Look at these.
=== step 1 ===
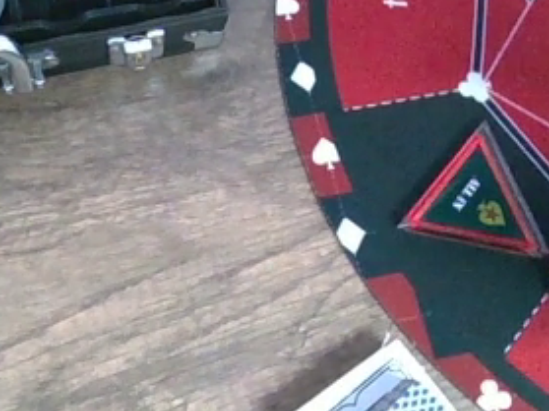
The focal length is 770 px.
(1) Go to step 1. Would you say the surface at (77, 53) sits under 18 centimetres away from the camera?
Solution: No
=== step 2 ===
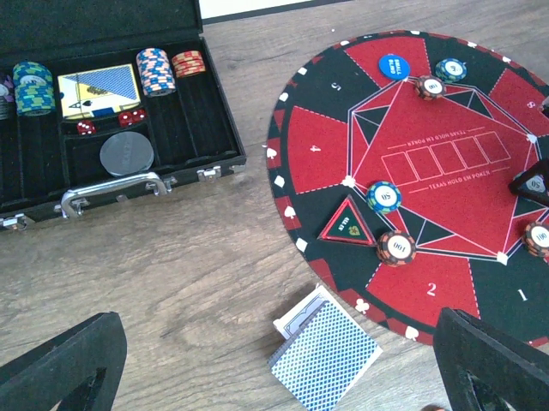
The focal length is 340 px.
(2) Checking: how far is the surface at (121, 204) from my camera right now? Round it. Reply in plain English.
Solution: The surface at (121, 204) sits 39 centimetres from the camera.
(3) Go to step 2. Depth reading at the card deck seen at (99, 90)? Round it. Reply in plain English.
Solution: The card deck seen at (99, 90) appears at a camera distance of 42 centimetres.
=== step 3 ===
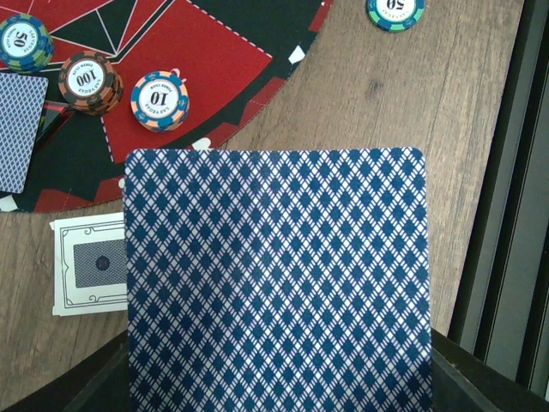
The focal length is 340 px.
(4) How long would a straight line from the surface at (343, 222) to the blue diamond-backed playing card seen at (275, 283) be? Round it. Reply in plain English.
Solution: The real-world distance between the surface at (343, 222) and the blue diamond-backed playing card seen at (275, 283) is approximately 2 centimetres.
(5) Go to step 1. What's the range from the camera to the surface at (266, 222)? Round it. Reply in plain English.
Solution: From where the picture was taken, the surface at (266, 222) is about 37 centimetres away.
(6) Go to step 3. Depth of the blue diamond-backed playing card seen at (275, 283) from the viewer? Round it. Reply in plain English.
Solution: The blue diamond-backed playing card seen at (275, 283) lies at roughly 7 centimetres from the camera.
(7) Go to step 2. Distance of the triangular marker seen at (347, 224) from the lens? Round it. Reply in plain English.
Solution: Relative to the camera, the triangular marker seen at (347, 224) sits at a depth of 40 centimetres.
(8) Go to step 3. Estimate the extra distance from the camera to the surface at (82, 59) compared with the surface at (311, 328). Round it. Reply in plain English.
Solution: The camera's distance to the surface at (82, 59) is greater than its distance to the surface at (311, 328) by 17 centimetres.
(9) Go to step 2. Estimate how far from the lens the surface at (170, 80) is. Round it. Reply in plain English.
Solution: The surface at (170, 80) has a depth from the camera of 42 centimetres.
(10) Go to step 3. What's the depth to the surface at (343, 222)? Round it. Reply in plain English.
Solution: The surface at (343, 222) has a depth from the camera of 7 centimetres.
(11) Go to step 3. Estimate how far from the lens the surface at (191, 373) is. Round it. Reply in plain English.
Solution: Along the camera's viewing axis, the surface at (191, 373) is 7 centimetres out.
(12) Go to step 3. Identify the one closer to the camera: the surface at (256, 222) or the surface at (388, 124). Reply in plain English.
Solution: The surface at (256, 222) and the surface at (388, 124) differ in depth, and the closer of them is the surface at (256, 222).
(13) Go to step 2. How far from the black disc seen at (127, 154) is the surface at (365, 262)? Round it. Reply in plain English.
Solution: The real-world distance between the surface at (365, 262) and the black disc seen at (127, 154) is approximately 31 centimetres.
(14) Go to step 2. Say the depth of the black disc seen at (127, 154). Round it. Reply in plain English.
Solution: The depth of the black disc seen at (127, 154) is 40 centimetres.
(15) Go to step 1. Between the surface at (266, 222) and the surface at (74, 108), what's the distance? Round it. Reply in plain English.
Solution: The distance of the surface at (266, 222) from the surface at (74, 108) is about 11 centimetres.
